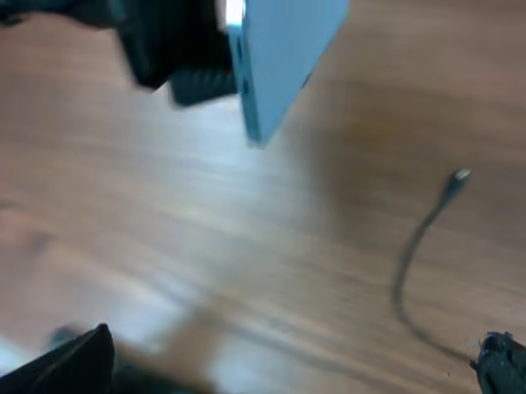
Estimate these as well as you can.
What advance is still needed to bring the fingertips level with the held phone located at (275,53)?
roughly 4.0 inches
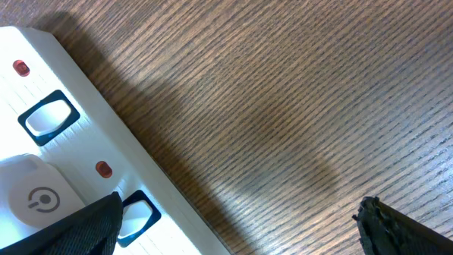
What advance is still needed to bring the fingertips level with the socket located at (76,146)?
roughly 0.6 inches
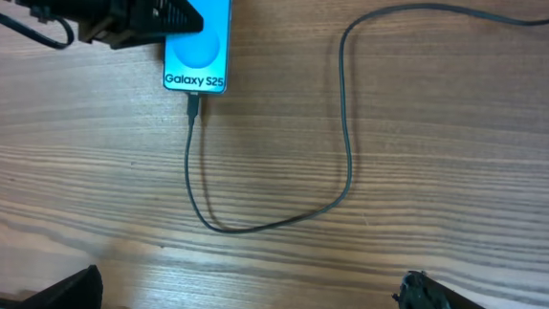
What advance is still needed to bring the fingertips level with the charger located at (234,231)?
roughly 9.0 inches
